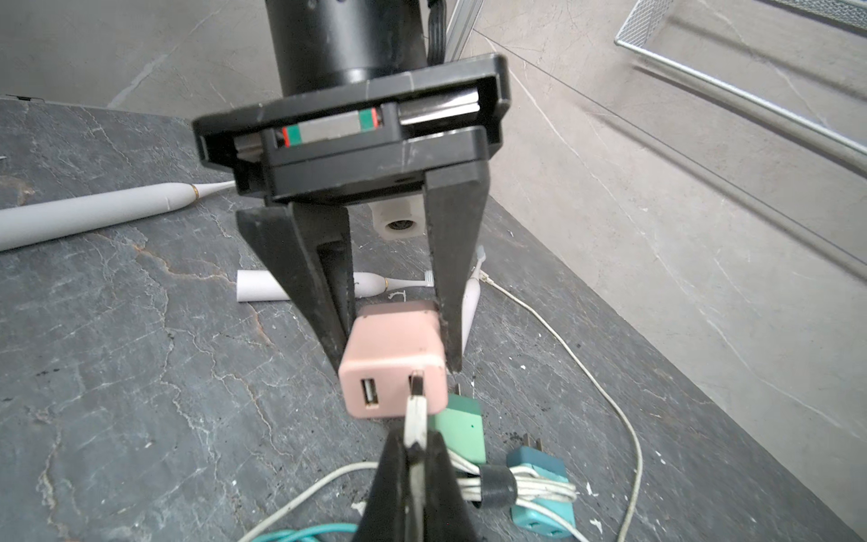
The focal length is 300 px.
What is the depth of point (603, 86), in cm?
50.3
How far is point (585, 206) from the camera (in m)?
0.55
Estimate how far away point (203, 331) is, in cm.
22.6
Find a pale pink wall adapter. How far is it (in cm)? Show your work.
Position in the image: (395, 348)
Edge pixels: (340, 364), (444, 356)
Apparent size = sqrt((444 - 340)**2 + (364 - 356)**2) = 104 px
Real size ~ 3.8 cm
Depth = focal length * real size / apparent size = 300 * 3.8 / 104 = 11.0 cm
